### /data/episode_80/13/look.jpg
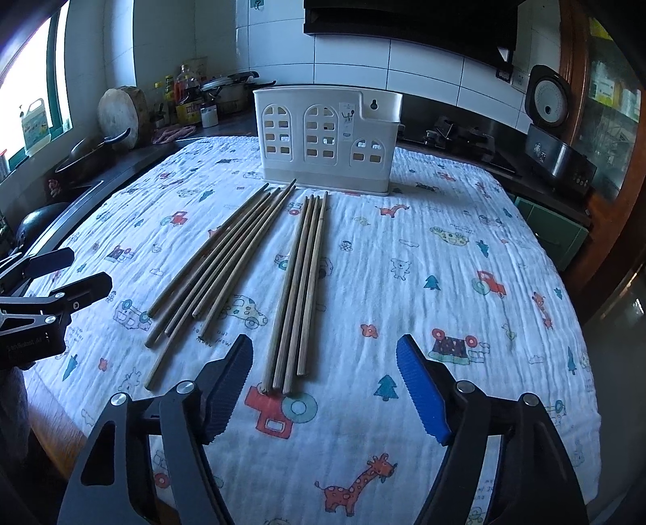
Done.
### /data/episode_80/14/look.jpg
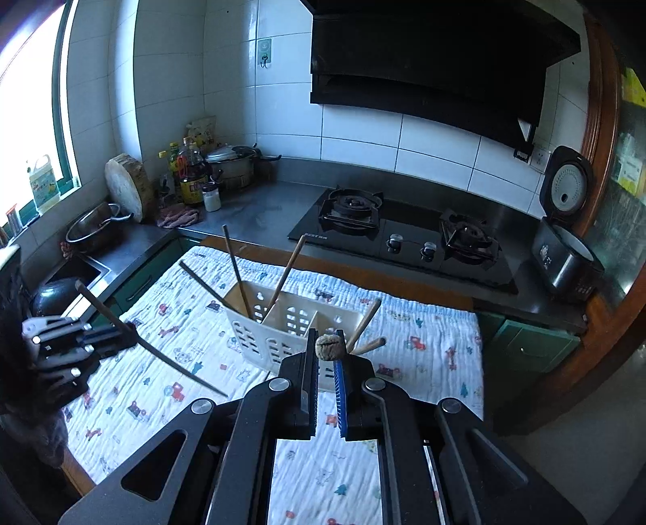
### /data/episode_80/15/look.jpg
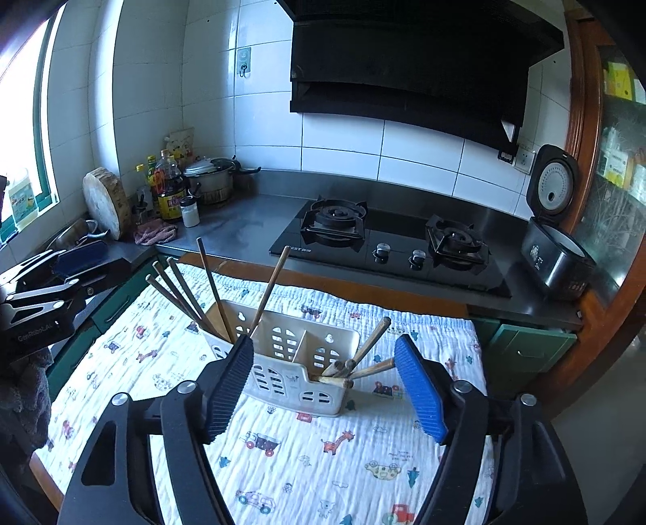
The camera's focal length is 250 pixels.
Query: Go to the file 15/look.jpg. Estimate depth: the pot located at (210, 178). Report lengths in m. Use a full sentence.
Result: The pot located at (210, 178) has a depth from the camera of 0.893 m.
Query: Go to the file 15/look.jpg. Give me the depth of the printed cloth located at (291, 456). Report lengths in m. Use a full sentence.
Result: The distance from the camera to the printed cloth located at (291, 456) is 0.272 m.
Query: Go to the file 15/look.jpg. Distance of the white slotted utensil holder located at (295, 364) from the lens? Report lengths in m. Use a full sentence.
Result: The range from the camera to the white slotted utensil holder located at (295, 364) is 0.249 m.
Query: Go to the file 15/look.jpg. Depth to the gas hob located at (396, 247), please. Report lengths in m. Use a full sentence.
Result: The gas hob located at (396, 247) has a depth from the camera of 0.771 m.
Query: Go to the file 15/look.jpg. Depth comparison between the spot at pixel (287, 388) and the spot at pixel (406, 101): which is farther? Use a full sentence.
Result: Comparing the spot at pixel (406, 101) and the spot at pixel (287, 388), the more distant object is the spot at pixel (406, 101).
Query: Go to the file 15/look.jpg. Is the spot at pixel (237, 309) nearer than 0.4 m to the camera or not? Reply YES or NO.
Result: YES
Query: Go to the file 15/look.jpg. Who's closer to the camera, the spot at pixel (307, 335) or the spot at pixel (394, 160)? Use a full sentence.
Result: Of the spot at pixel (307, 335) and the spot at pixel (394, 160), the one in front from the camera's view is the spot at pixel (307, 335).
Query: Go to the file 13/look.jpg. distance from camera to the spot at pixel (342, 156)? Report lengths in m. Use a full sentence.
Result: By my estimate, the spot at pixel (342, 156) is 0.297 m from the camera.
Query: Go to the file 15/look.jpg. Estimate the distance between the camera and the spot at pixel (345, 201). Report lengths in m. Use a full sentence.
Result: Measured from the camera, the spot at pixel (345, 201) is 0.897 m away.
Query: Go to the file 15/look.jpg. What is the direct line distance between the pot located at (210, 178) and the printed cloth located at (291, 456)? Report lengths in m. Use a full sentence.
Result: Measured in 3D, the distance from the pot located at (210, 178) to the printed cloth located at (291, 456) is 0.987 m.
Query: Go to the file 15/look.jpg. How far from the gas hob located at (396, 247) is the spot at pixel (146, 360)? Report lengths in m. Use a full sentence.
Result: The spot at pixel (146, 360) and the gas hob located at (396, 247) sit about 0.744 m from each other.
